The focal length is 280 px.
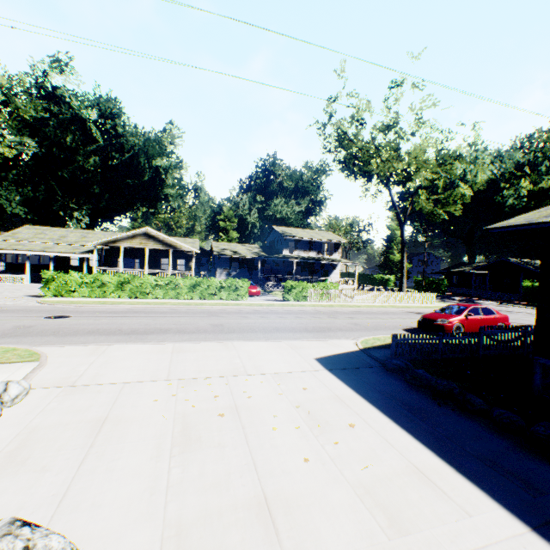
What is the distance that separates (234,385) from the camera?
7.05 meters

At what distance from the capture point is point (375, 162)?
30625 millimetres

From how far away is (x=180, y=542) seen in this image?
9.90 feet

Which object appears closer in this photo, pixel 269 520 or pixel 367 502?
pixel 269 520

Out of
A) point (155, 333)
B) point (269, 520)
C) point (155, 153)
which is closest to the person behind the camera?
point (269, 520)

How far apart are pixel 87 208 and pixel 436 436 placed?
6574cm

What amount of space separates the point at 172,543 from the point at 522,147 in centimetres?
8400

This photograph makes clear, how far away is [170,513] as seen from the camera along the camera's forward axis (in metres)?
3.36

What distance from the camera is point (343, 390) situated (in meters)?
7.11

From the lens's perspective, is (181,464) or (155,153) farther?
(155,153)

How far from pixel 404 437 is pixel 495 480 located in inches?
53.4

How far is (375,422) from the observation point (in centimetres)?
568

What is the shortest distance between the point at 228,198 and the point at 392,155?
138ft

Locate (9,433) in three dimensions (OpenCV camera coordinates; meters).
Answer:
(-4.53, 2.70, 4.68)

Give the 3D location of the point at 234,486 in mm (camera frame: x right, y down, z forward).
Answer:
(-567, 2943, 3820)

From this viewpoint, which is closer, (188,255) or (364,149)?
(364,149)

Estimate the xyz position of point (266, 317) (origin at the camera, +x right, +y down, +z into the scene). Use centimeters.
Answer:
(-50, 261, 1686)

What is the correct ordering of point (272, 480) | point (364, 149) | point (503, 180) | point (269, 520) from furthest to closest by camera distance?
point (503, 180) > point (364, 149) > point (272, 480) > point (269, 520)

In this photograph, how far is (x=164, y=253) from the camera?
1405 inches

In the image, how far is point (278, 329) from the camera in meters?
13.7

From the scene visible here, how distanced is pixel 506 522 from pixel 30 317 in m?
17.9

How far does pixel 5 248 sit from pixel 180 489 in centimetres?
3432

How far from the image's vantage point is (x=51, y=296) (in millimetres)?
19484
